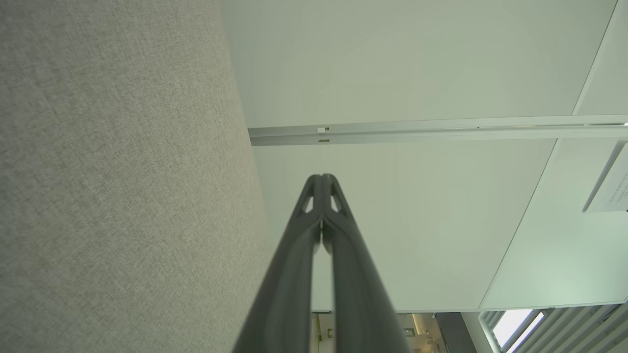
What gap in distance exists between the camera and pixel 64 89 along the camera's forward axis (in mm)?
123

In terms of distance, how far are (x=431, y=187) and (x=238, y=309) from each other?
28.12 inches

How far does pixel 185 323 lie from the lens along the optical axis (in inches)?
8.63

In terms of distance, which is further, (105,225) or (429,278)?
(429,278)

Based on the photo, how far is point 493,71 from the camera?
0.622 meters

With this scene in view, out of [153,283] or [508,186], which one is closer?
[153,283]

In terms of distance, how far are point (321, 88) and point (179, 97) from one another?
0.495 meters

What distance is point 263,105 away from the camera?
2.325 feet

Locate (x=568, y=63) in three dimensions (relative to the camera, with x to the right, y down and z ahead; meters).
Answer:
(0.668, -0.273, 0.599)

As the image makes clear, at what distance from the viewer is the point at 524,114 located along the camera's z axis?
67.6 cm

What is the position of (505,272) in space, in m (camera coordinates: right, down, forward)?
(0.835, 0.471, 1.023)

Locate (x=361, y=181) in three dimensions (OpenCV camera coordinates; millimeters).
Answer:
(160, 52, 826)

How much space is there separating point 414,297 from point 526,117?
3.042ft

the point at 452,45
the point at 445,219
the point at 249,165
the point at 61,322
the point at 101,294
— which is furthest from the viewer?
the point at 445,219

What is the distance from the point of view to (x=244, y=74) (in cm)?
66.4

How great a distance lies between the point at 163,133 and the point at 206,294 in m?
0.178

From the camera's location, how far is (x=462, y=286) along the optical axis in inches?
42.66

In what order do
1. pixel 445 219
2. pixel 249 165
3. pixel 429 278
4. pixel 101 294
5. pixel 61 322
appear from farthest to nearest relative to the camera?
pixel 429 278 → pixel 445 219 → pixel 249 165 → pixel 101 294 → pixel 61 322

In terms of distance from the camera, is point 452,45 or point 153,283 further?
point 452,45

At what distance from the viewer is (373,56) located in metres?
0.620

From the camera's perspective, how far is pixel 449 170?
0.782m

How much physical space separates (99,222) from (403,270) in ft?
3.723

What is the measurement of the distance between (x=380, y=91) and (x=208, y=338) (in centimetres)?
64.5
